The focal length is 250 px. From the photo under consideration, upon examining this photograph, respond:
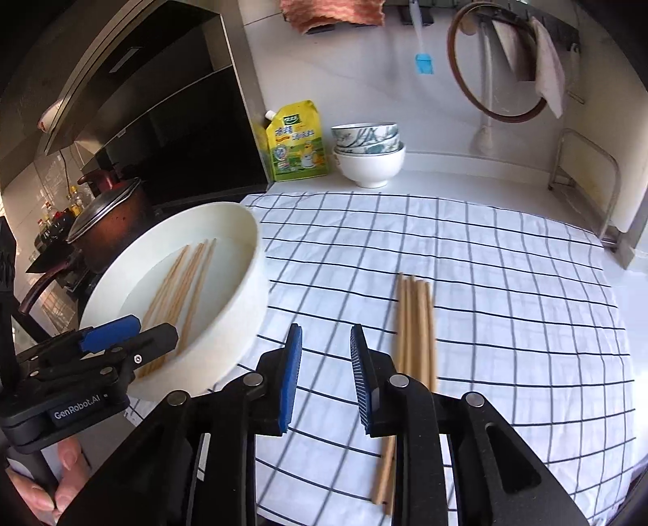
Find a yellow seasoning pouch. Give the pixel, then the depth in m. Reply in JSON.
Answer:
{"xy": [298, 142], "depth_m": 0.478}

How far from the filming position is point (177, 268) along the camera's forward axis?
1.060ft

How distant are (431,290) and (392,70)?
41.6cm

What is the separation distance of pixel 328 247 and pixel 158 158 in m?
0.56

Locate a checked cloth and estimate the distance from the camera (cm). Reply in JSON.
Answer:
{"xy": [506, 283], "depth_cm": 23.8}

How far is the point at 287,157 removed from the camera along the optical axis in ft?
1.62

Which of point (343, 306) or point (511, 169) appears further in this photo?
point (511, 169)

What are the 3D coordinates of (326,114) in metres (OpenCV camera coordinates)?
(0.002, -0.336, 0.439)

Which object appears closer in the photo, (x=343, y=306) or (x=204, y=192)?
(x=343, y=306)

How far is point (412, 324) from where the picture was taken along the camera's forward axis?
0.23 meters

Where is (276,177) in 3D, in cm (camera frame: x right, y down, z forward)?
(-11.2, -22.6, 53.0)

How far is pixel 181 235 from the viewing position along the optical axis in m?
0.35

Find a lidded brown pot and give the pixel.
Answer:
[109, 215]

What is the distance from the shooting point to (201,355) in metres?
0.17

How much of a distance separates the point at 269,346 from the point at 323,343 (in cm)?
5.6

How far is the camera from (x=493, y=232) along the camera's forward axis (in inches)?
11.63

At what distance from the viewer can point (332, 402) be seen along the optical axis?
0.628ft

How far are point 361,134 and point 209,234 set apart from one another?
283 millimetres

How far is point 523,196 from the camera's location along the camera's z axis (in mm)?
360

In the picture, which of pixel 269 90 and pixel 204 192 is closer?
pixel 269 90

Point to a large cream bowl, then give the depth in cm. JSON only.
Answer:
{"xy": [247, 283], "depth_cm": 19.9}
